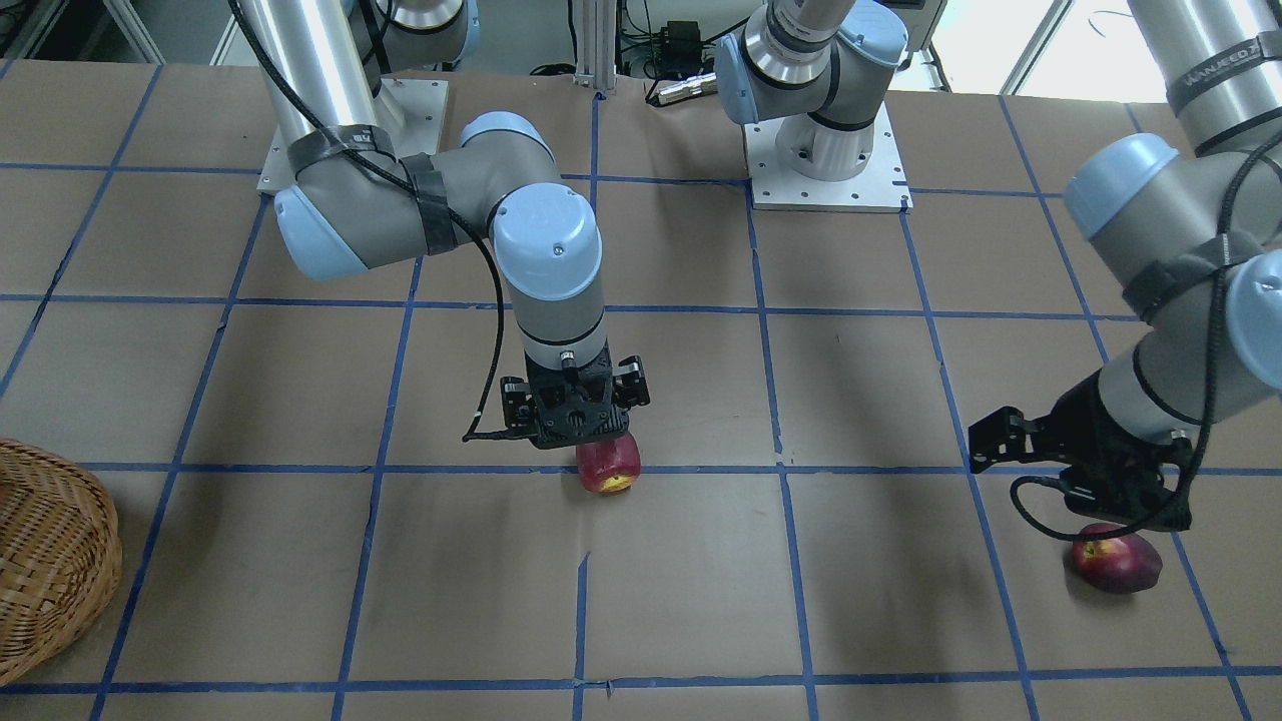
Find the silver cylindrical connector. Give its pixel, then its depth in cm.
(703, 85), 116.7 cm
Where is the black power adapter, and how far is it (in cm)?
(680, 42), 223.5 cm
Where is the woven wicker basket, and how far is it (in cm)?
(61, 536), 76.8 cm
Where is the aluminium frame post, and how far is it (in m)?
(596, 19), 1.085 m
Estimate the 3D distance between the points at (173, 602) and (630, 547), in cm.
49.7
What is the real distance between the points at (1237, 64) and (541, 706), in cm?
81.3
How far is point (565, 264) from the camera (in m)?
0.50
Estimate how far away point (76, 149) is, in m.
1.08
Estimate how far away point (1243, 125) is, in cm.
50.9
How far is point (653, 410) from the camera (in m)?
0.90
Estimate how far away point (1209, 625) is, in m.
0.80
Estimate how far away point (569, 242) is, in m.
0.49
